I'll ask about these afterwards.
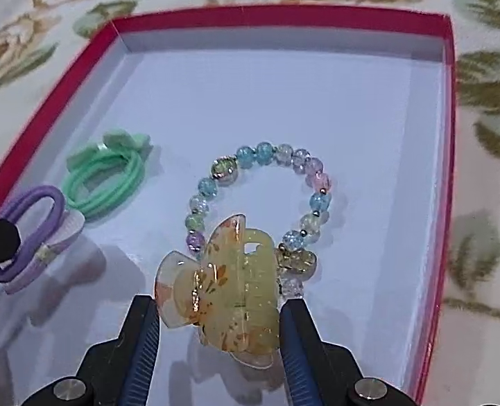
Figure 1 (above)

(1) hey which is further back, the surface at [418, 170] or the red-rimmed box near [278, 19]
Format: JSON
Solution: {"estimate": "red-rimmed box near [278, 19]"}
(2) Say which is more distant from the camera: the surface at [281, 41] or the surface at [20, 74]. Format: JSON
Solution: {"estimate": "surface at [20, 74]"}
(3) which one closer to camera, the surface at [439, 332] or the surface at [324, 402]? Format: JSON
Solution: {"estimate": "surface at [324, 402]"}
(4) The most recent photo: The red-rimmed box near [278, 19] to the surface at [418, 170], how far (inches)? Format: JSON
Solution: {"estimate_in": 4.6}
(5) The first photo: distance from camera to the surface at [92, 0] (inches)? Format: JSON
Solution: {"estimate_in": 15.3}
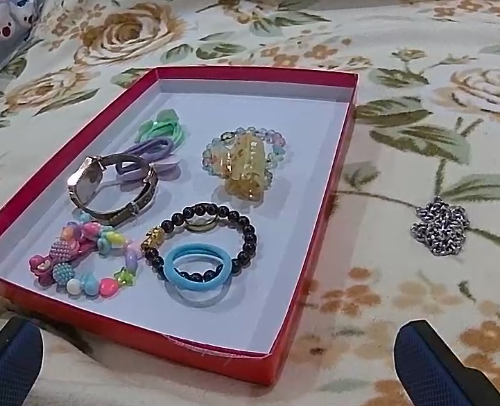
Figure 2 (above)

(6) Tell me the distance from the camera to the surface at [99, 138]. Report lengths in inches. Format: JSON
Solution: {"estimate_in": 14.2}
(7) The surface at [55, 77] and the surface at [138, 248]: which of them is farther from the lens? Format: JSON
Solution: {"estimate": "surface at [55, 77]"}
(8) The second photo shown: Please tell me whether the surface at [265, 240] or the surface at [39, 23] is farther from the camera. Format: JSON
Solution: {"estimate": "surface at [39, 23]"}
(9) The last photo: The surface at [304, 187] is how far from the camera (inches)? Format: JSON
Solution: {"estimate_in": 11.6}
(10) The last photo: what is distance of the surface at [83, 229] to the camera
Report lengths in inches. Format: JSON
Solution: {"estimate_in": 10.3}
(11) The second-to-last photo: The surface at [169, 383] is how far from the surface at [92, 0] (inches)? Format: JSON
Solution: {"estimate_in": 15.5}
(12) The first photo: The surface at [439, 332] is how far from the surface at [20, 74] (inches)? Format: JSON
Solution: {"estimate_in": 15.9}
